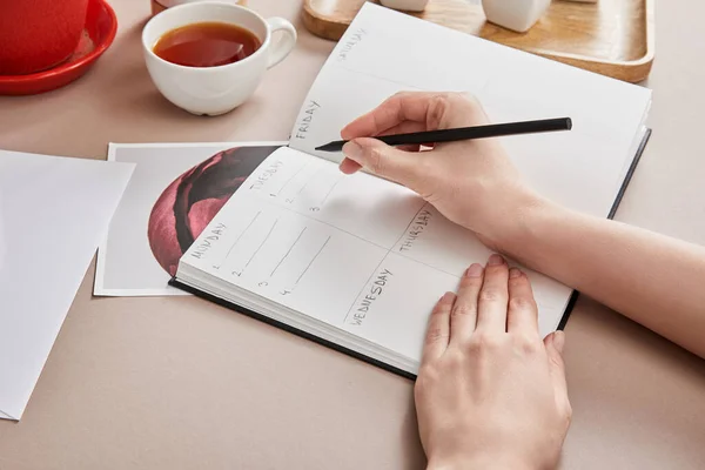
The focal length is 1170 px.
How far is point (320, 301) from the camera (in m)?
0.593
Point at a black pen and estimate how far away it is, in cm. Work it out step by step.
Location: (465, 134)
Edges: (315, 148), (571, 122)
Span in pixels = √((571 − 315)² + (148 − 122)²) = 257 px
True span ≈ 13.6 cm
Depth = focal length × true span ÷ span in pixels = 1170 × 13.6 ÷ 257 = 61.9 cm
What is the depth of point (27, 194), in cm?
65.1
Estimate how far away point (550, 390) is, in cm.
55.4
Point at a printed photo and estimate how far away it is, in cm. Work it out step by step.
Location: (168, 210)
Edges: (98, 293), (229, 142)
Span in pixels = √((229 − 98)² + (293 − 142)²) = 200 px
True span ≈ 11.1 cm
Depth = focal length × true span ÷ span in pixels = 1170 × 11.1 ÷ 200 = 64.9 cm
